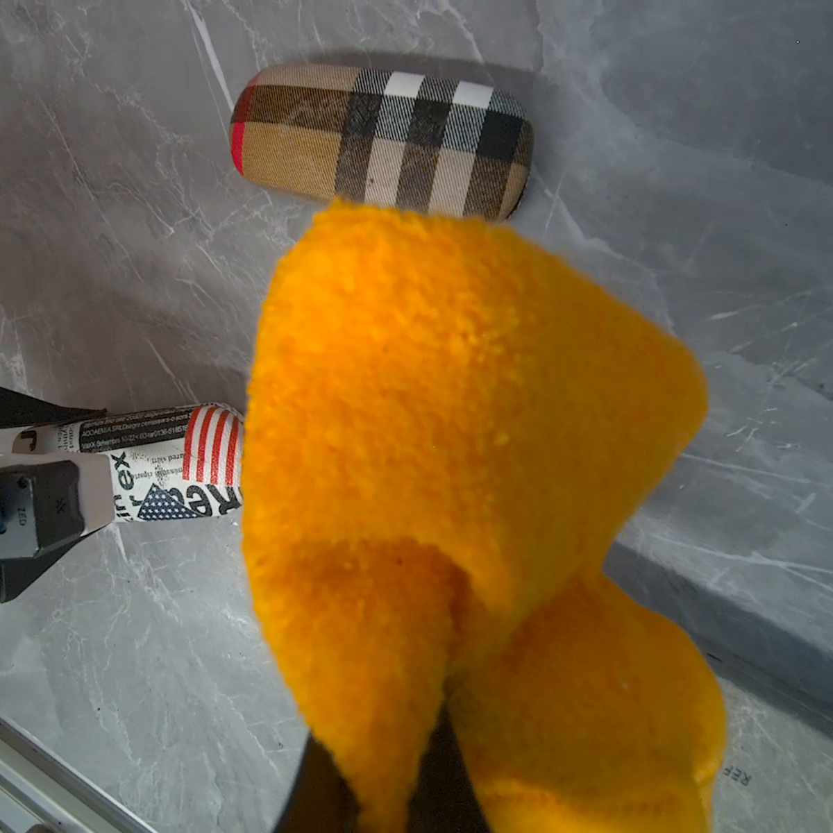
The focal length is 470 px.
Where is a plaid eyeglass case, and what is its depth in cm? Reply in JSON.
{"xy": [421, 143], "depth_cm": 21.7}
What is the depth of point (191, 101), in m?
0.295
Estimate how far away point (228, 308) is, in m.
0.288
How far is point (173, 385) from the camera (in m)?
0.299
